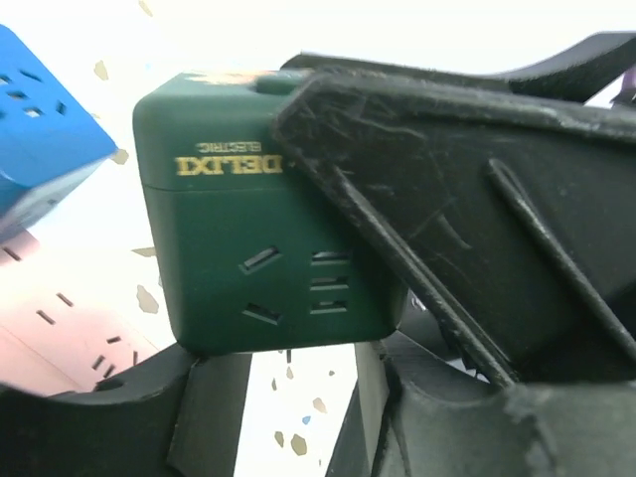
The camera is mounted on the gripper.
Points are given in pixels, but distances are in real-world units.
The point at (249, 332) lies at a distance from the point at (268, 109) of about 5 cm.
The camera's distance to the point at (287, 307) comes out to 8 cm.
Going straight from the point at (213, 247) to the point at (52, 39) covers 27 cm.
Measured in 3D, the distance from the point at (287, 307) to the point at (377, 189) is 3 cm.
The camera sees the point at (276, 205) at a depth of 7 cm.
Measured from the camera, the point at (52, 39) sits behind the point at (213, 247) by 18 cm.
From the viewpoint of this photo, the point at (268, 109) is 7 cm away.
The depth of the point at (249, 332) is 8 cm.
